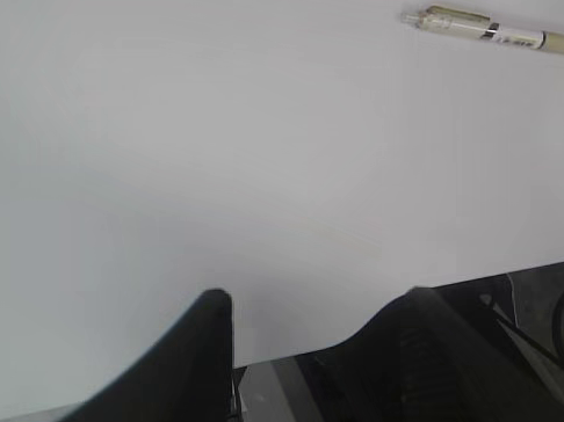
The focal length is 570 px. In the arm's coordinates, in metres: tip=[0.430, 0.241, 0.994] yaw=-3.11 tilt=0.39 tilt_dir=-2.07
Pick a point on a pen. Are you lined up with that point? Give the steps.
Pen: at (438, 19)
Going straight down, the gripper lands at: (238, 218)
Error right in the image ≈ 0.123 m
Error up in the image ≈ 0.123 m
Image right, in the arm's axes = (cos(yaw), sin(yaw)) = (cos(-3.11), sin(-3.11)) = (-1.000, -0.032)
Image up, in the arm's axes = (-sin(yaw), cos(yaw)) = (0.032, -1.000)
Move = error right * image right + error up * image up = 0.123 * (-1.000, -0.032) + 0.123 * (0.032, -1.000) = (-0.119, -0.127) m
Target = tip + move = (0.430, 0.241) + (-0.119, -0.127) = (0.311, 0.114) m
Distance to move = sqrt((-0.119)^2 + (-0.127)^2) = 0.174 m
Lined up (within 0.02 m)? 0.174 >= 0.02, so no
